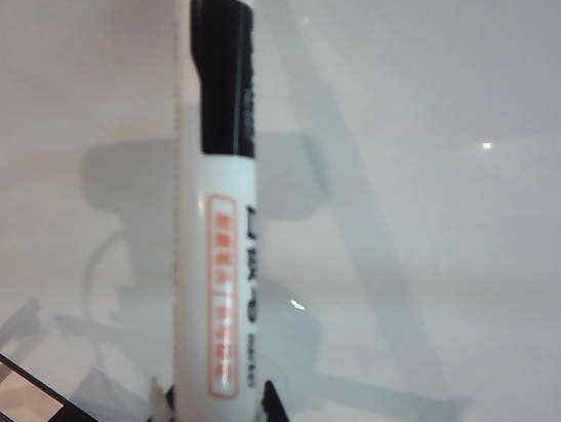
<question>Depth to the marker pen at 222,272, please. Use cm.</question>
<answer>~8.5 cm.</answer>
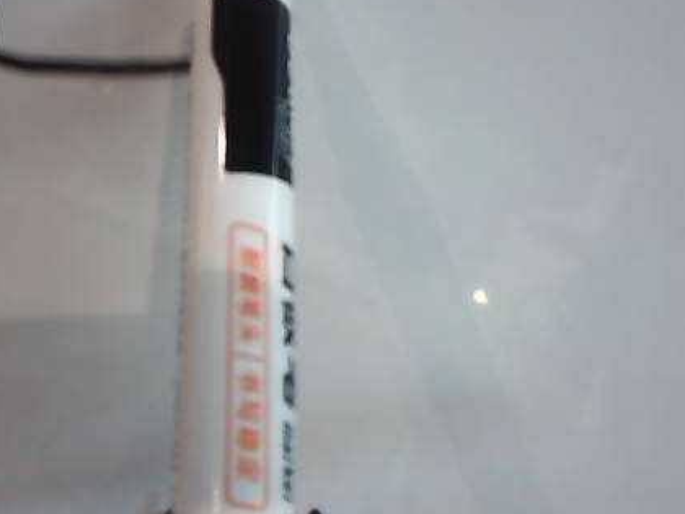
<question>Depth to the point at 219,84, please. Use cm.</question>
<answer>~9.8 cm.</answer>
